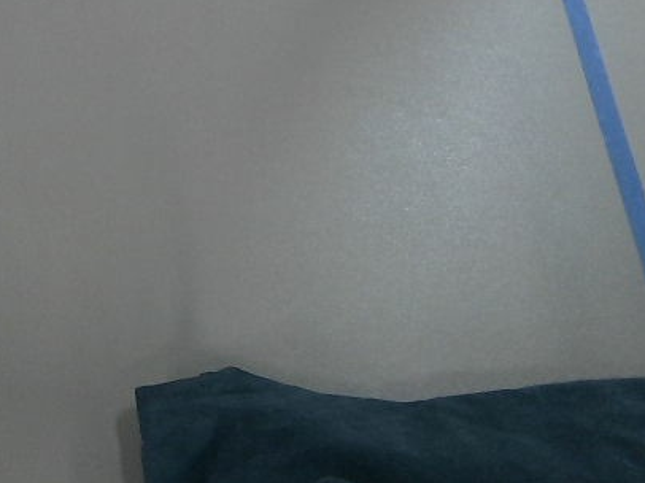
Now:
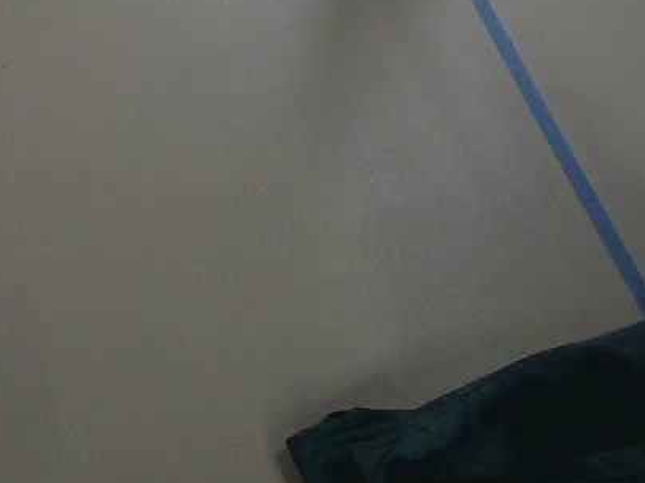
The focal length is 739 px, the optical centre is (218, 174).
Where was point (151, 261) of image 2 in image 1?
[43, 139]
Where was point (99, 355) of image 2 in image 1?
out of view
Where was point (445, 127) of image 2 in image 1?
[463, 64]
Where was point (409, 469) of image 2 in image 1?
[284, 468]
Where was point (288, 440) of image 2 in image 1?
[137, 390]
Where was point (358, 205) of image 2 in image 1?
[322, 131]
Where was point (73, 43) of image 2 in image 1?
out of view
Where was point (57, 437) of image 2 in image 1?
out of view
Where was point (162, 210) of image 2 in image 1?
[76, 85]
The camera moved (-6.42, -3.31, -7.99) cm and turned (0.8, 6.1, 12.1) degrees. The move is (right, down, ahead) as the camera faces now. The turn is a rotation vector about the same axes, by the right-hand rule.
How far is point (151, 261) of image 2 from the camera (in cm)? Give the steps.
Match in image 1: (43, 139)
Lens distortion: small
With the camera's turn undone = (43, 139) rotated by (-0.8, -6.1, -12.1) degrees = (-44, 195)
Parallax in x = -44 - 151 = -195 px
Pixels from centre = -44 - 218 = -262 px
Depth = (focal length * move right - pixels from centre * move ahead) / parallax = (739 * (-6.42) - (-262) * (-7.99)) / (-195) = (-4744.38 - 2093.38) / (-195) = -6837.76 / (-195) = 35.1 cm
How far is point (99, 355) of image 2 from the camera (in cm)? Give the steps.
Match in image 1: out of view, so can't triangulate
Depth ≈ 32.7 cm
